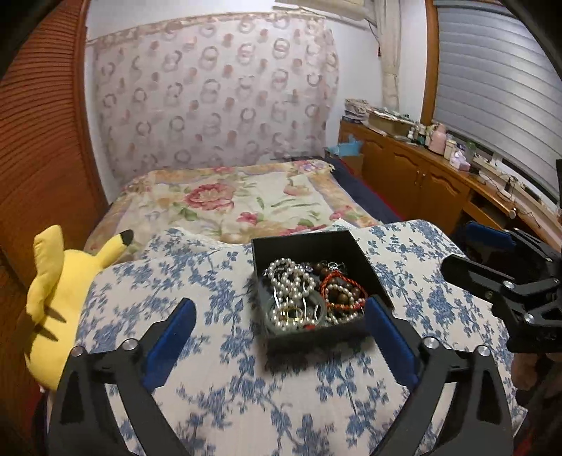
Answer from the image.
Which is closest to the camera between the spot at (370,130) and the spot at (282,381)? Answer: spot at (282,381)
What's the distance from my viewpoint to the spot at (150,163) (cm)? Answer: 168.3
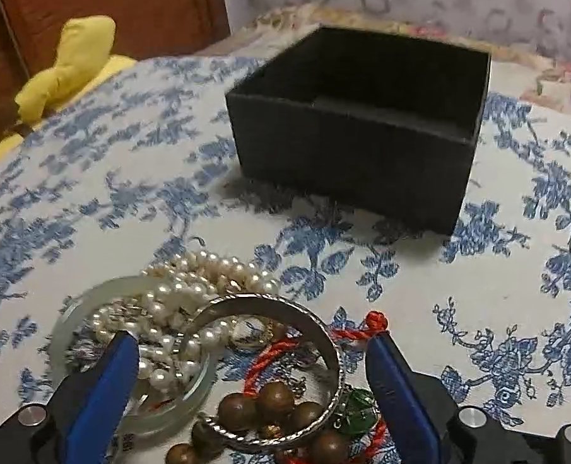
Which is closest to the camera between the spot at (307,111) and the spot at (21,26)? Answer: spot at (307,111)
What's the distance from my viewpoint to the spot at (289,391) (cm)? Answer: 12.9
